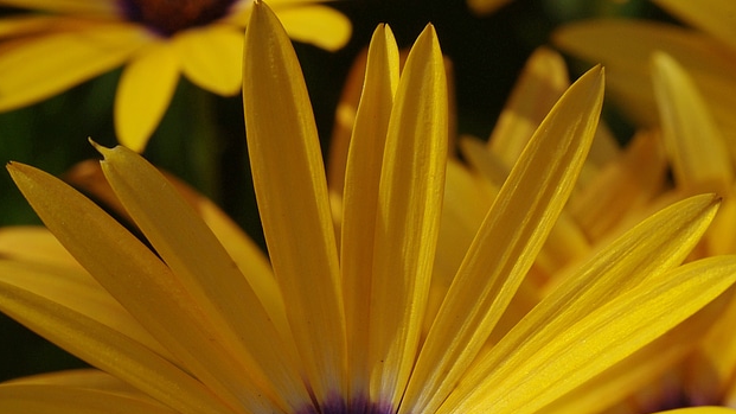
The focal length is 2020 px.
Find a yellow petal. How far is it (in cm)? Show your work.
Location: (409, 218)
Edge pixels: (388, 400), (430, 26)
Apparent span = sqrt((430 - 388)^2 + (400 - 26)^2) = 376 px
True span ≈ 3.3 cm
Depth = focal length * true span / apparent span = 2020 * 3.3 / 376 = 17.7 cm
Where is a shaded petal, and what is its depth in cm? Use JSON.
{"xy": [505, 246], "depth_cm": 17.4}
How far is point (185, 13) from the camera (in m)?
0.226
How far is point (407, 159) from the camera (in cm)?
17.3
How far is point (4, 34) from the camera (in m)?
0.216
